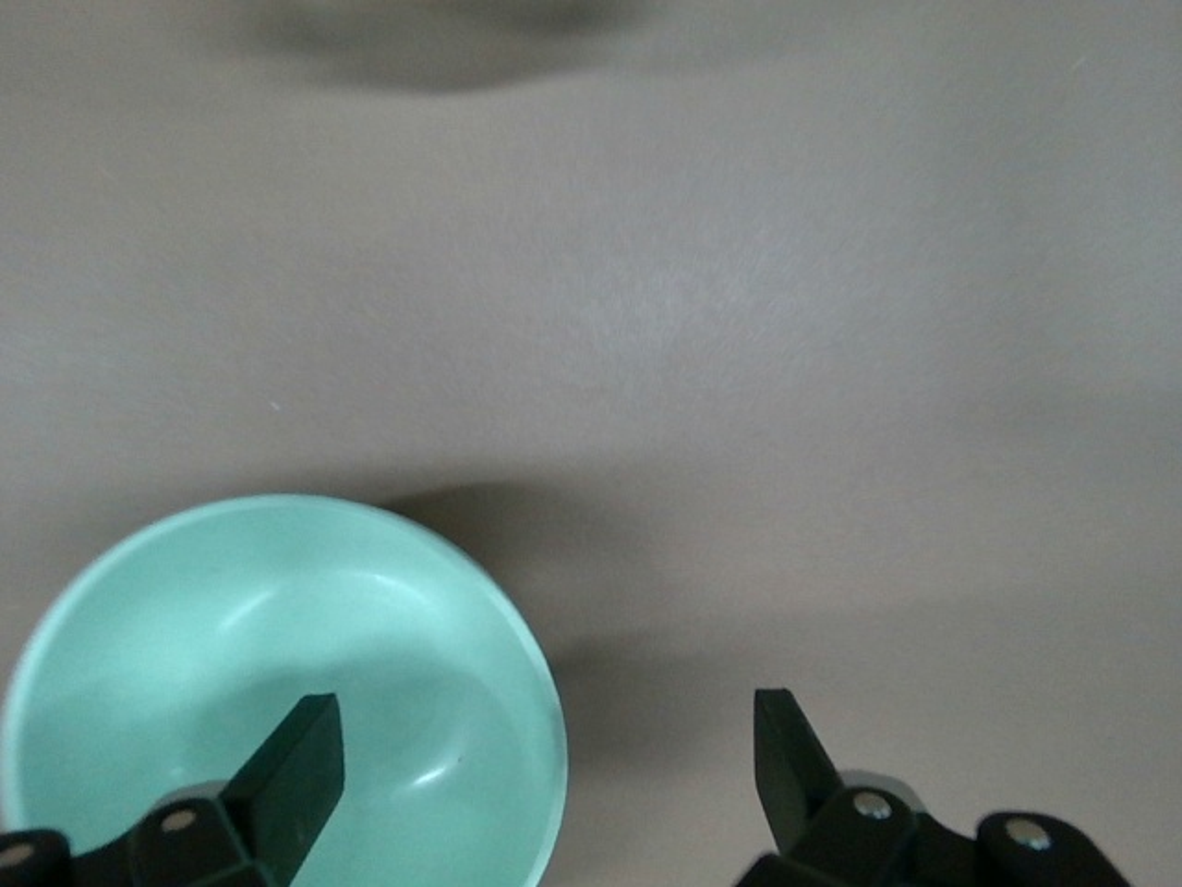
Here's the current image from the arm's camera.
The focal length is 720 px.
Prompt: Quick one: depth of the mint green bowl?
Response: 19.6 cm or so.

